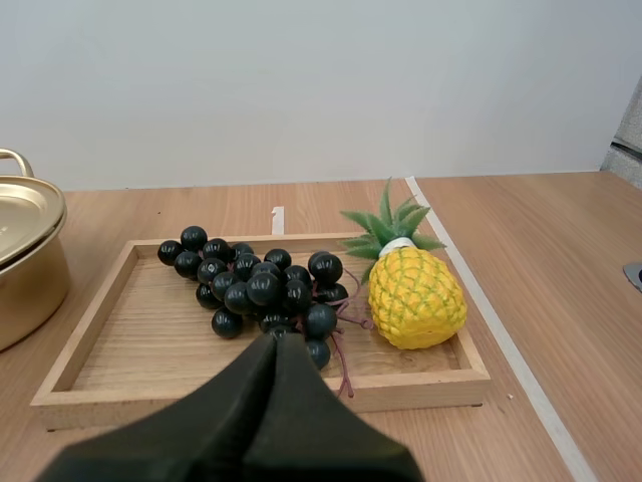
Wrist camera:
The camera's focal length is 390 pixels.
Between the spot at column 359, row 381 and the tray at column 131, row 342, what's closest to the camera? spot at column 359, row 381
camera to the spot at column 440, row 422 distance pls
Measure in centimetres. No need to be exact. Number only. 23
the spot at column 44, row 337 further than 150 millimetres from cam Yes.
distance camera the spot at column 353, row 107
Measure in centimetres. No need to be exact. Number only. 44
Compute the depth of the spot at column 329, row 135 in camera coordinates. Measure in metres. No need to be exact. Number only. 0.45
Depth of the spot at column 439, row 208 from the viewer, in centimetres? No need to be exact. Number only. 43
